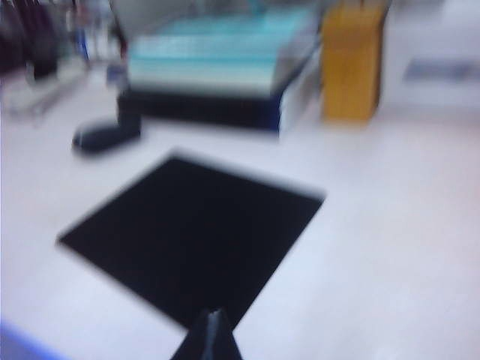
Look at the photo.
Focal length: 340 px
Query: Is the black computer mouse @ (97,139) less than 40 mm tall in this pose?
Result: Yep
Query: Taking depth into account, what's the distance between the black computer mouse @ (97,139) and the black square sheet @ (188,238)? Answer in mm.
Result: 240 mm
